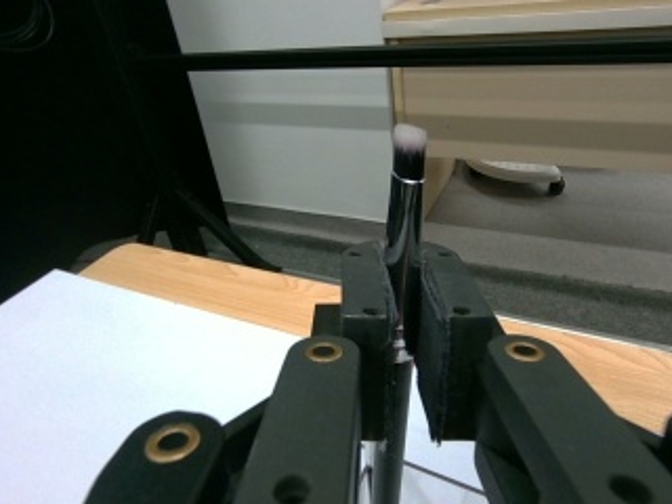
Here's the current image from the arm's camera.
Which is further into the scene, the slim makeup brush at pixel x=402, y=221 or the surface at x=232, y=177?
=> surface at x=232, y=177
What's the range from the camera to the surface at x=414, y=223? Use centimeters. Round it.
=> 9
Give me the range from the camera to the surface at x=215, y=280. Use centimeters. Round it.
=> 54
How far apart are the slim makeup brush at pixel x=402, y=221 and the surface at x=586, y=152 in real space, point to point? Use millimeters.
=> 1310
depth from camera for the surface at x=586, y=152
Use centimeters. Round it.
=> 119
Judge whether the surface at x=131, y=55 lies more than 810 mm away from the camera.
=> Yes.
